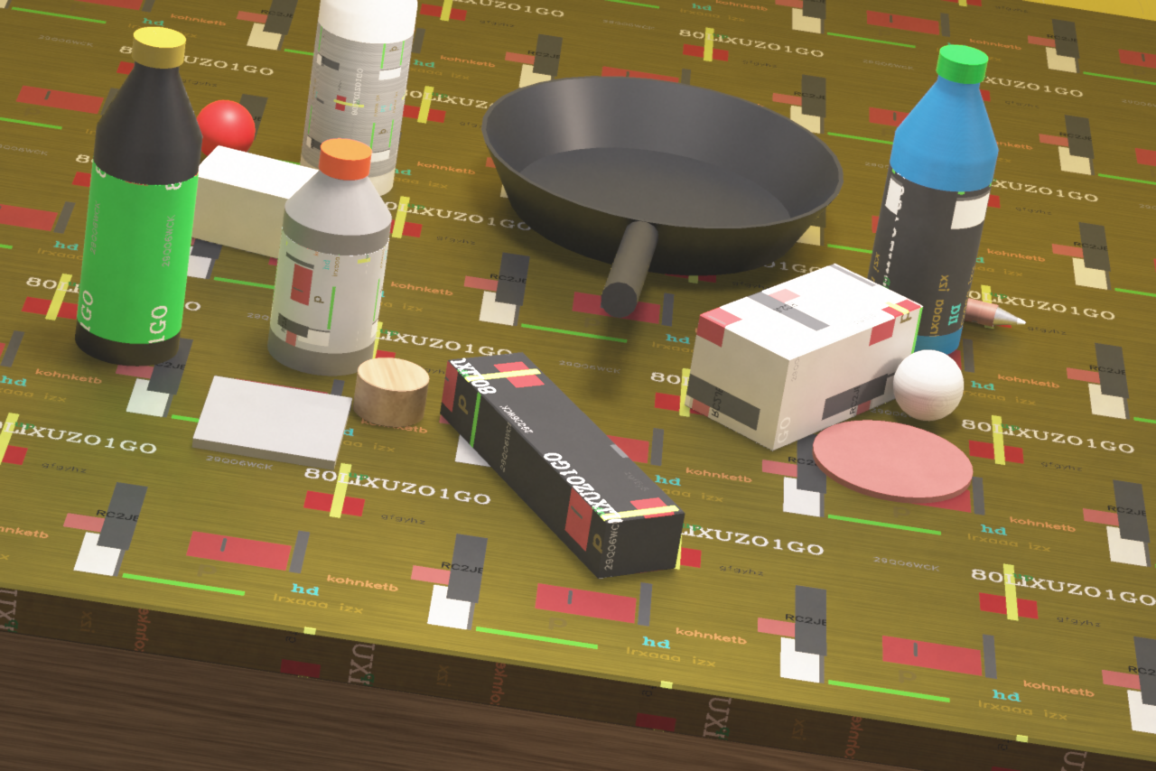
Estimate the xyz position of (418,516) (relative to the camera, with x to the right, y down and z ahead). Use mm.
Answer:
(-89, 74, 2401)

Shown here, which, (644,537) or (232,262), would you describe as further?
(232,262)

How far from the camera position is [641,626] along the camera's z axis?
2327mm

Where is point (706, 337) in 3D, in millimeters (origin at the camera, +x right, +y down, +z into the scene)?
(77, -29, 2548)

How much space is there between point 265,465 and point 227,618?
177mm

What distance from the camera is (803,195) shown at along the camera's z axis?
284.1 cm

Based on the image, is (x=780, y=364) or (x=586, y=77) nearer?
(x=780, y=364)

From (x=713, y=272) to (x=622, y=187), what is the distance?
0.128 meters

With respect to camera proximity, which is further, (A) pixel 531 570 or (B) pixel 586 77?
(B) pixel 586 77

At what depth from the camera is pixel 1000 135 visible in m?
3.031

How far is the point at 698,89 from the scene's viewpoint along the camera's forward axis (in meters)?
2.908

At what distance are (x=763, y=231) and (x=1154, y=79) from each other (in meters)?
0.560

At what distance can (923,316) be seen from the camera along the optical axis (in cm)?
267.0

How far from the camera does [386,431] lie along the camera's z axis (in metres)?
2.488

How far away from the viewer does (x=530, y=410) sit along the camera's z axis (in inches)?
96.76

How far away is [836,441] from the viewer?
100.49 inches

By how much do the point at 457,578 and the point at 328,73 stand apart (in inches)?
20.10
